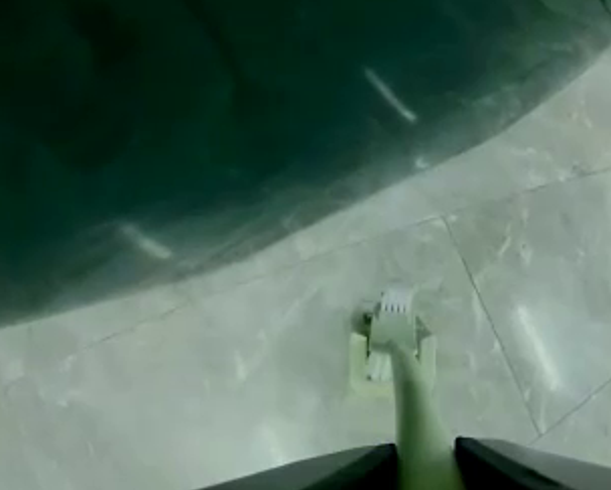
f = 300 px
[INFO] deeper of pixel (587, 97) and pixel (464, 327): pixel (587, 97)
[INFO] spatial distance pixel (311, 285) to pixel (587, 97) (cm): 87.9
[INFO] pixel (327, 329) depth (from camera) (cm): 41.6
